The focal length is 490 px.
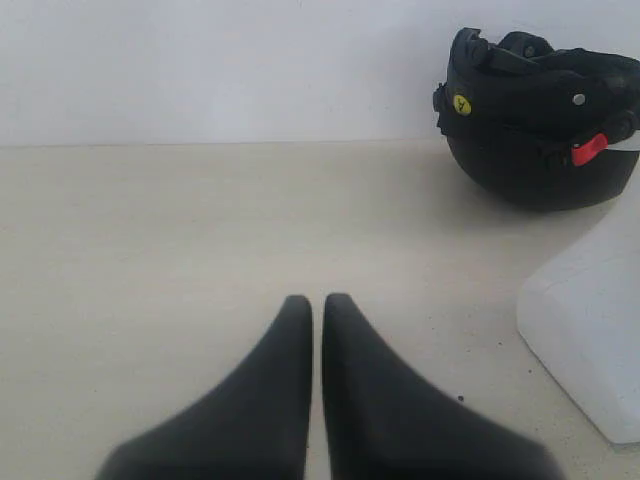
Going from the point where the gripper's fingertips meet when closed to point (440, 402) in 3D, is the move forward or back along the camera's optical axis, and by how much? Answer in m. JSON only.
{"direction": "back", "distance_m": 0.049}

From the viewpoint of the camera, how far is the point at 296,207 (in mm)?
505

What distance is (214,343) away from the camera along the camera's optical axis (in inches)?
13.60

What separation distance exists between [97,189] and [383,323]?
0.364m

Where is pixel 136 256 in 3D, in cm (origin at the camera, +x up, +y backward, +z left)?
(-3.5, -43.7, 16.1)

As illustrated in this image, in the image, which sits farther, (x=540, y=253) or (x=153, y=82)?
(x=153, y=82)

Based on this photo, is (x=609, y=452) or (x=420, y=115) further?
(x=420, y=115)

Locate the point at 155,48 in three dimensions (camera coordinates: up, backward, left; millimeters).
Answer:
(201, -589, 193)

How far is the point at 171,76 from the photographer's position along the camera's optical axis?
0.607 metres

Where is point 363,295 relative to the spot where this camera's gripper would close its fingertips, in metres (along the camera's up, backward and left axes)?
(-0.028, -0.259, -0.033)

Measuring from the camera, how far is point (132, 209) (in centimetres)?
50.7

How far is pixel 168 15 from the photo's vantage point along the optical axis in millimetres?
570

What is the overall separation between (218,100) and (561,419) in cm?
51.0

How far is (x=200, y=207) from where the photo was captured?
0.509 metres

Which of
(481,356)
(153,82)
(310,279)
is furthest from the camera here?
(153,82)

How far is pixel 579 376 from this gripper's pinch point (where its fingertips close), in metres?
0.223

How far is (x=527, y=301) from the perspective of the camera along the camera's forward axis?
327mm

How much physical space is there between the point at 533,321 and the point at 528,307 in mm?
12

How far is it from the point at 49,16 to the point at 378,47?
0.381 metres

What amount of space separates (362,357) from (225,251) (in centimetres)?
36.7

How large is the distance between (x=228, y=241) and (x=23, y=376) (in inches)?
7.42

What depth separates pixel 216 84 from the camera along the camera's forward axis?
24.28 inches

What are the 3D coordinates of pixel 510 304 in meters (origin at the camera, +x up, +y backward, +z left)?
(-0.064, -0.362, -0.140)

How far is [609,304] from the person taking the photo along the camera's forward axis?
27.5 cm

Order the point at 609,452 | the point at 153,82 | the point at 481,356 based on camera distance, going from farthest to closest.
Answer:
1. the point at 153,82
2. the point at 481,356
3. the point at 609,452

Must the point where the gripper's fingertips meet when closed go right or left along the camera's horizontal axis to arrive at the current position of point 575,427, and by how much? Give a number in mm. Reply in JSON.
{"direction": "right", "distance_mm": 140}

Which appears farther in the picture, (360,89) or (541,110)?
(360,89)
